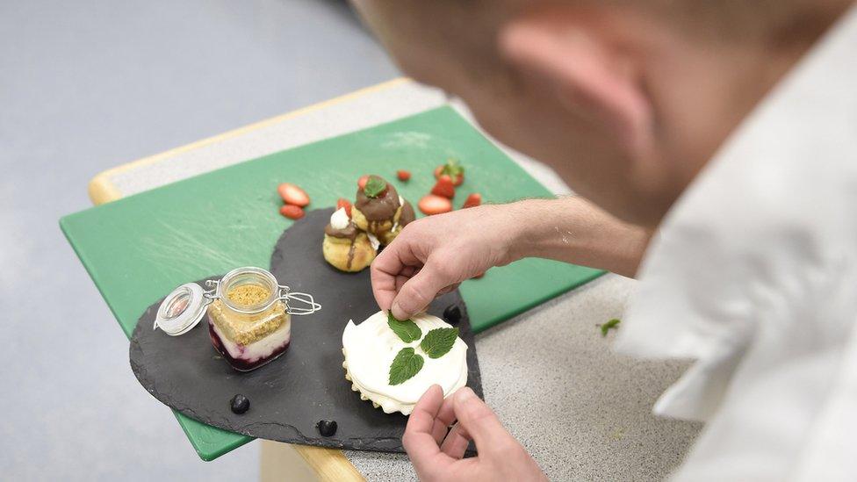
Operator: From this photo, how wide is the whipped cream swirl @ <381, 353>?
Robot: Roughly 0.092 m.
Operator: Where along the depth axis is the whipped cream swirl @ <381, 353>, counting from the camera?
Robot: 0.898 m or so.
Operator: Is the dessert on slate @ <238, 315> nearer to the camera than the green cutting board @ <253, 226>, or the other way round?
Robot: The dessert on slate sits closer.
